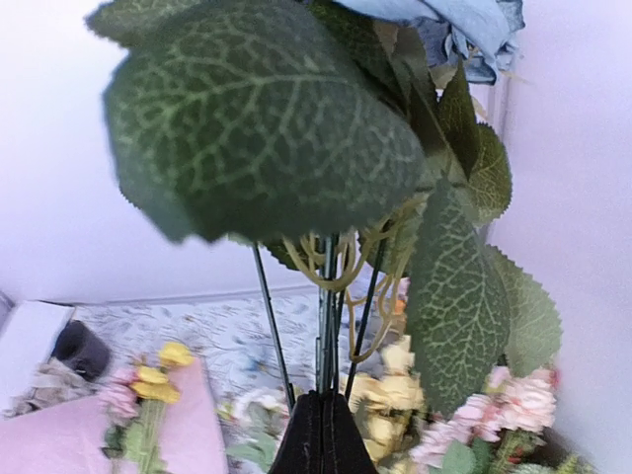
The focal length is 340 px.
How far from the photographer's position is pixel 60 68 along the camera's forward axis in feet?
1.074

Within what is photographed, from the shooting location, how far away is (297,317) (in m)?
0.556

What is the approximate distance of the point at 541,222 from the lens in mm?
350

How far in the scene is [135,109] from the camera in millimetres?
37

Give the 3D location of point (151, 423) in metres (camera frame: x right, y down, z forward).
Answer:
(-0.259, 0.293, 0.425)

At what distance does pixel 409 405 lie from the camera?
30.2 centimetres

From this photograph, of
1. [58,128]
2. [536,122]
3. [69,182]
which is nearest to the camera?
[536,122]

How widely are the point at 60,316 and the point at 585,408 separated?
0.973 metres

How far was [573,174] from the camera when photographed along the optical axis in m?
0.270

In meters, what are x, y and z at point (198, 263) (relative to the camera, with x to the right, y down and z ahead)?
(-0.212, 0.049, 0.575)

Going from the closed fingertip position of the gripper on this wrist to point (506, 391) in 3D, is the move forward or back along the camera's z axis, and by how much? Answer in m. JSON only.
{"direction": "forward", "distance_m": 0.213}

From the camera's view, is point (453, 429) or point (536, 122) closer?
point (453, 429)

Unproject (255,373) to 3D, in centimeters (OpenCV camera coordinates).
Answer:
(-9.7, 21.4, 48.7)

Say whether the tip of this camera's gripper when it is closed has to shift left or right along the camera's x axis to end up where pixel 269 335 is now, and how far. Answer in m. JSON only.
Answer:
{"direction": "left", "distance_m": 0.082}

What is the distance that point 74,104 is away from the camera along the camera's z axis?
0.365 metres

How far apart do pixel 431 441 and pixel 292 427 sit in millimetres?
279

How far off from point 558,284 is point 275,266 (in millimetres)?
437

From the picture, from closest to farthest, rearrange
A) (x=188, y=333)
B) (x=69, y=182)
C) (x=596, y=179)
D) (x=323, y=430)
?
(x=323, y=430), (x=596, y=179), (x=69, y=182), (x=188, y=333)

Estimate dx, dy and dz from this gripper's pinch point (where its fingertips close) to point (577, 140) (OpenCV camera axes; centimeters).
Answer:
(25.2, -14.5, 15.9)

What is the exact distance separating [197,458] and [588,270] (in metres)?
0.538

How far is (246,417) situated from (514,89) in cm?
53.2

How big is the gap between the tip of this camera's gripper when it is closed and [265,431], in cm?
33.6

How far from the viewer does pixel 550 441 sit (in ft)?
0.979

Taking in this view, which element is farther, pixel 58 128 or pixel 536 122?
pixel 58 128

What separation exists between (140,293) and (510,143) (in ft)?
2.368

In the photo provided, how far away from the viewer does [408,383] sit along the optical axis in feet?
1.024

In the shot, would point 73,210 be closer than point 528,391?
No
